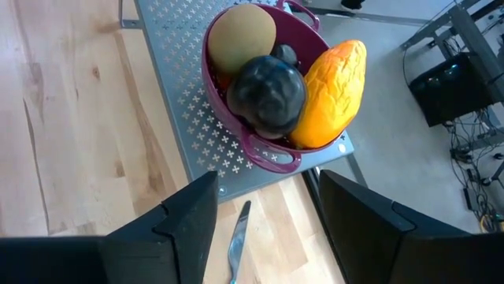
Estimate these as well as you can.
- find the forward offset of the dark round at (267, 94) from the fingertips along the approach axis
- 6.7cm
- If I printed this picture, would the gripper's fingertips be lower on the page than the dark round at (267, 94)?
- yes
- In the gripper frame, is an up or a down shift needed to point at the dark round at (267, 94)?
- up
